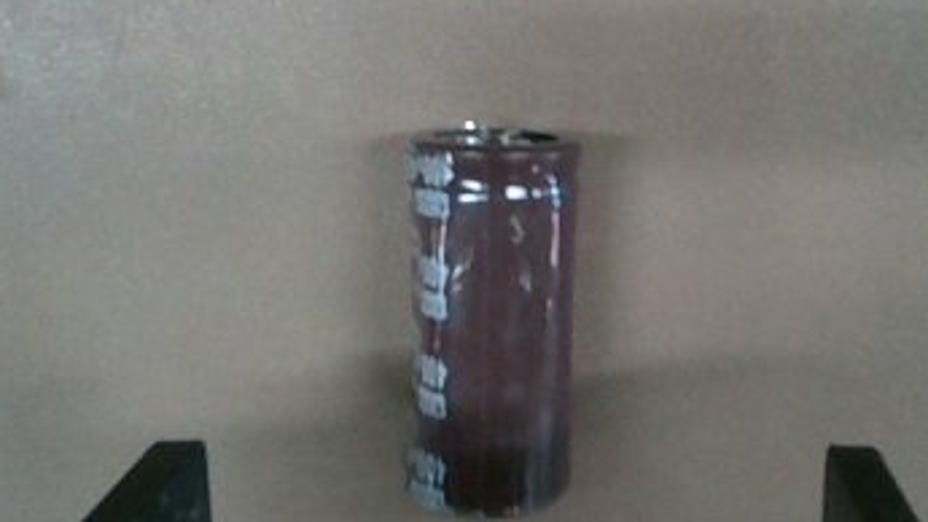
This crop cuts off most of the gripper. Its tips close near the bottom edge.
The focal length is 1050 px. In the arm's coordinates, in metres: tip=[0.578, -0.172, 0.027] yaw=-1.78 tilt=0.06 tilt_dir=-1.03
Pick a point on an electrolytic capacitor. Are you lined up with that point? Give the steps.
Electrolytic capacitor: pixel (496, 321)
Spot straight below the gripper: (516, 491)
Offset right in the image: about -0.003 m
Offset up in the image: about 0.028 m
Image right, in the arm's axes = (cos(yaw), sin(yaw)) = (cos(-1.78), sin(-1.78)) = (-0.208, -0.978)
Image up, in the arm's axes = (-sin(yaw), cos(yaw)) = (0.978, -0.208)
Move = offset right * image right + offset up * image up = -0.003 * (-0.208, -0.978) + 0.028 * (0.978, -0.208) = (0.028, -0.003) m
New position = tip + move = (0.578, -0.172) + (0.028, -0.003) = (0.606, -0.175) m
Distance to move = sqrt(0.028^2 + (-0.003)^2) = 0.028 m
Lined up (within 0.02 m)? 0.028 >= 0.02, so no
